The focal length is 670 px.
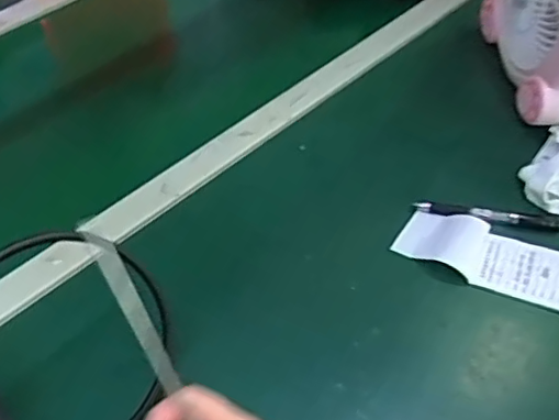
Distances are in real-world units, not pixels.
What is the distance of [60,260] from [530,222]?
0.444m

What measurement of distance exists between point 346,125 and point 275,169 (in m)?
0.092

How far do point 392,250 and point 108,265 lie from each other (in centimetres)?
32.4

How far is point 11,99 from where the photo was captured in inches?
51.93

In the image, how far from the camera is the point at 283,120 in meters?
0.745

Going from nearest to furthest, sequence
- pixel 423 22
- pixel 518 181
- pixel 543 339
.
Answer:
pixel 543 339
pixel 518 181
pixel 423 22

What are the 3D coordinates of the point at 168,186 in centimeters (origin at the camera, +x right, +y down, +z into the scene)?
(-11.3, -2.4, 68.2)

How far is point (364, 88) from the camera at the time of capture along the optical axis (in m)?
0.816

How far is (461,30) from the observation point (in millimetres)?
842

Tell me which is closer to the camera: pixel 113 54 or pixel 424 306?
pixel 424 306

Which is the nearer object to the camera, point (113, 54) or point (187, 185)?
point (187, 185)

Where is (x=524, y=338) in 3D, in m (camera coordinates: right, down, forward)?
(0.207, 0.108, 0.579)

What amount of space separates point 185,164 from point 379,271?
229 millimetres

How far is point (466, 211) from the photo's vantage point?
2.118ft

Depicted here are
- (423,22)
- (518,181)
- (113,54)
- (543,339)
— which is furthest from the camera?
(113,54)

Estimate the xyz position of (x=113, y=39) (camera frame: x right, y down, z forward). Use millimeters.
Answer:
(-301, -310, 1207)

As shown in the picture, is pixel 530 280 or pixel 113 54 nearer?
pixel 530 280

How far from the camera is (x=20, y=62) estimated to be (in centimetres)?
124.5

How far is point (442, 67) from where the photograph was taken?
856 mm

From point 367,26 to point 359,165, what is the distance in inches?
11.30

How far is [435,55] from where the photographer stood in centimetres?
84.9

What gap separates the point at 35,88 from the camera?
1300 millimetres

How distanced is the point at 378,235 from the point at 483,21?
34.3 centimetres
